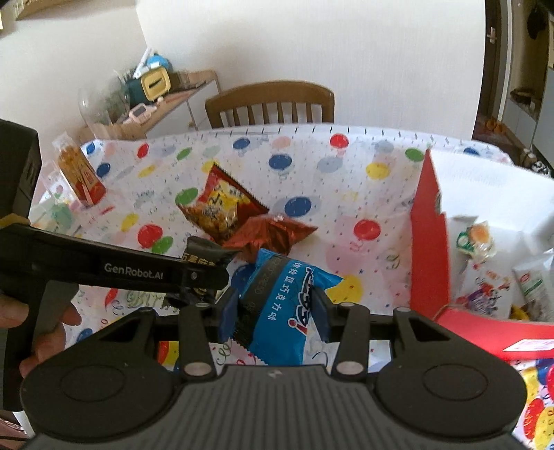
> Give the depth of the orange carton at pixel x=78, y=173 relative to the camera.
~17.5 inches
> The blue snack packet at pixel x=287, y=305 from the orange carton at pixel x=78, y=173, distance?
~22.2 inches
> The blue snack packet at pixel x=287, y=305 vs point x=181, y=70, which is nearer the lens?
the blue snack packet at pixel x=287, y=305
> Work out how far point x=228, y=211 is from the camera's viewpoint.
~12.5 inches
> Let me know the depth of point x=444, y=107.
~36.3 inches
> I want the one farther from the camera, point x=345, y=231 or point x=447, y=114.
point x=447, y=114
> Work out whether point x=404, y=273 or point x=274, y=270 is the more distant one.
point x=404, y=273
